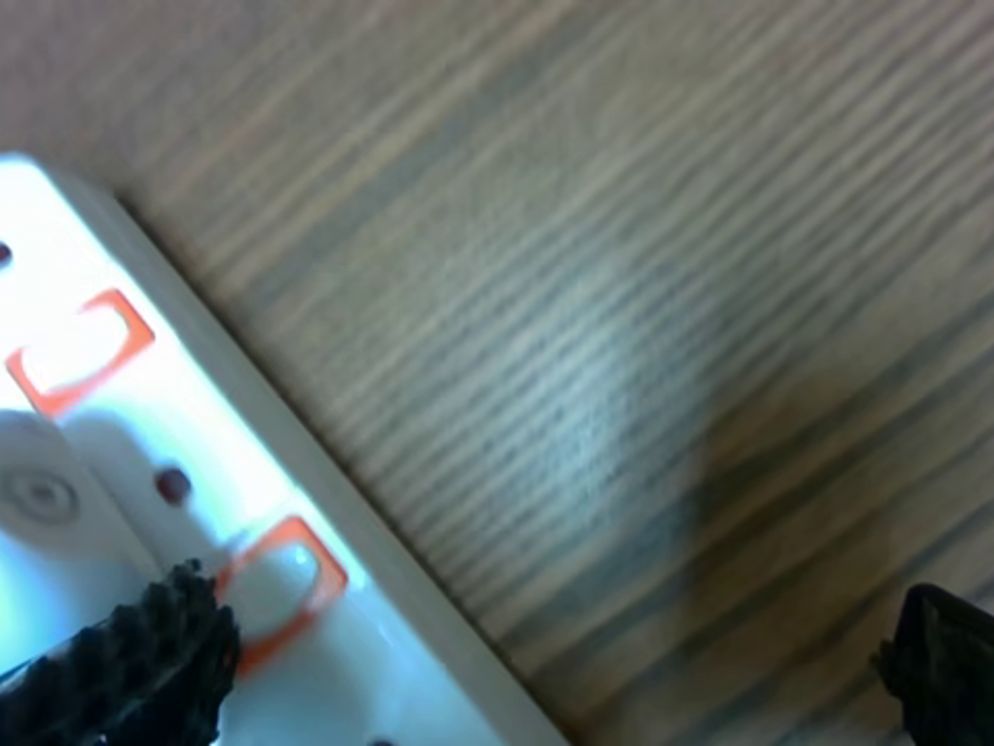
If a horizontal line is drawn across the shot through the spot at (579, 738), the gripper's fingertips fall above it.
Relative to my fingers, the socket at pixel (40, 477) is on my left.
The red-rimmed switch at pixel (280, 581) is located 4.7 cm from the end effector's fingertips.
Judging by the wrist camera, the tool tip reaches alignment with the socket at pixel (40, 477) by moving up.
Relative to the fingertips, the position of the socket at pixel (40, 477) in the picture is higher.
